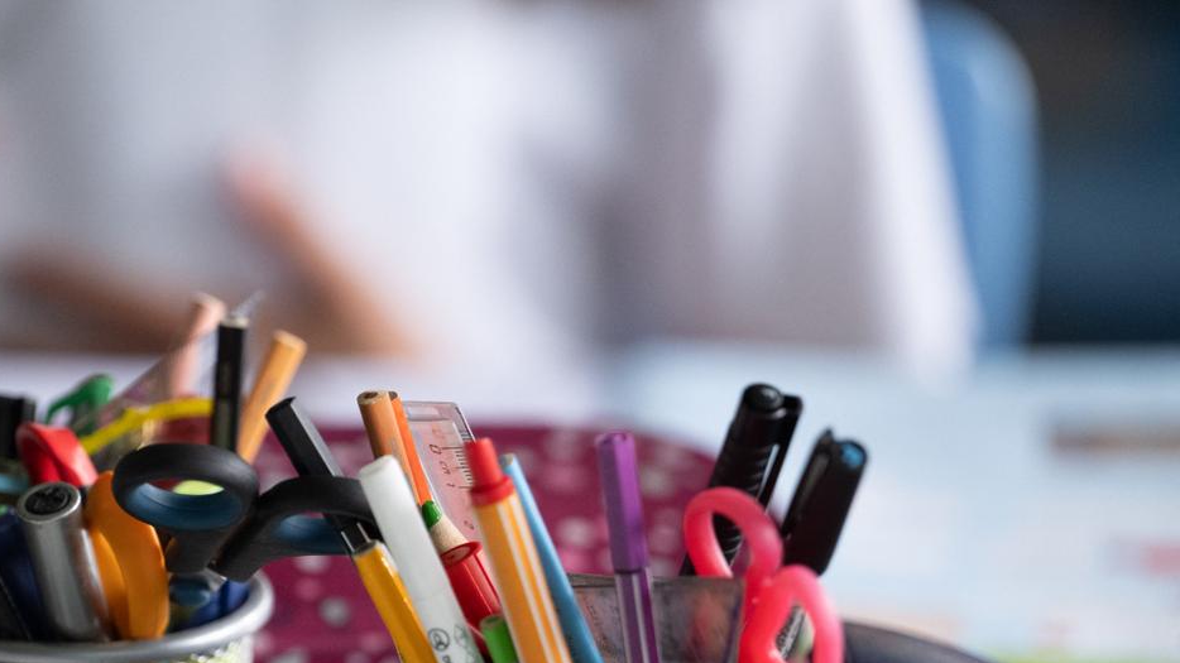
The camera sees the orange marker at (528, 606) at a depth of 49 cm.
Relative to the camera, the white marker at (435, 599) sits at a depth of 50 cm.
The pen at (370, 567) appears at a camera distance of 51 cm.
